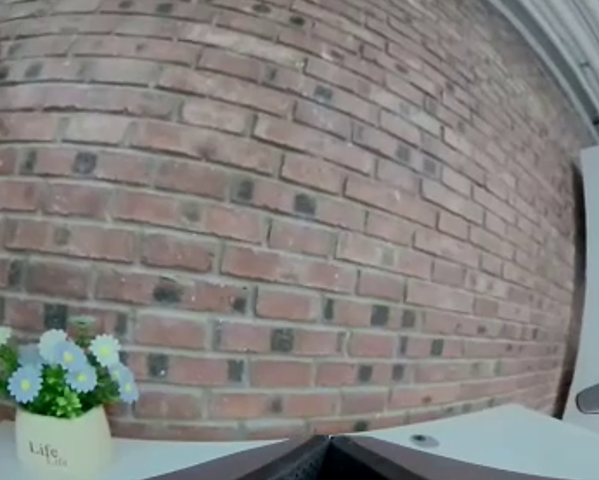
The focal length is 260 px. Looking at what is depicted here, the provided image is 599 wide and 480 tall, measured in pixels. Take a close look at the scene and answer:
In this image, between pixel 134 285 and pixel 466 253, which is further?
pixel 466 253

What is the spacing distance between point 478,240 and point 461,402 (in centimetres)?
43.7

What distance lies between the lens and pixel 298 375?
0.411 m

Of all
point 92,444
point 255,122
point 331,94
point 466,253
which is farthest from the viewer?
point 466,253

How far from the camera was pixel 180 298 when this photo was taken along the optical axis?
1.236 ft

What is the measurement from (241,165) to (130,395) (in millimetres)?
369

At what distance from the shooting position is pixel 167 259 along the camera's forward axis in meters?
0.380

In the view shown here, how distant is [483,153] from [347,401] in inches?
29.79

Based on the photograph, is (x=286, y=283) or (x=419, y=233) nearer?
(x=286, y=283)

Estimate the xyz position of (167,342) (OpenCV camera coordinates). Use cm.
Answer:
(-20.4, 14.5, 35.7)

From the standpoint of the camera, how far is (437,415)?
0.492m

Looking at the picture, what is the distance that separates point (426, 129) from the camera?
0.597 meters

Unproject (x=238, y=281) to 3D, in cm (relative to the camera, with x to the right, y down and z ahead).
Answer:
(-9.8, 6.3, 41.0)

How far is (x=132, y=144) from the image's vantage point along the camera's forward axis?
0.391 m

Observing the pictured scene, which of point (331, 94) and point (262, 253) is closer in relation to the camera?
point (262, 253)

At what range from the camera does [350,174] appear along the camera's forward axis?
506 millimetres

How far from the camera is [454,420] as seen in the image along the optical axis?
0.456 meters

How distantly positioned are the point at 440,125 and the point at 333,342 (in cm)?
58.8

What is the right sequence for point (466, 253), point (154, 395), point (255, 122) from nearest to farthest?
point (154, 395)
point (255, 122)
point (466, 253)

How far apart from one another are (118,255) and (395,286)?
1.604ft

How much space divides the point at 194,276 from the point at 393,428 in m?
0.476

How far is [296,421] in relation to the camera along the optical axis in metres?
0.393

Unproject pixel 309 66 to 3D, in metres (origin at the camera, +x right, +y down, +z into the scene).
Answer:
(0.014, -0.352, 0.514)
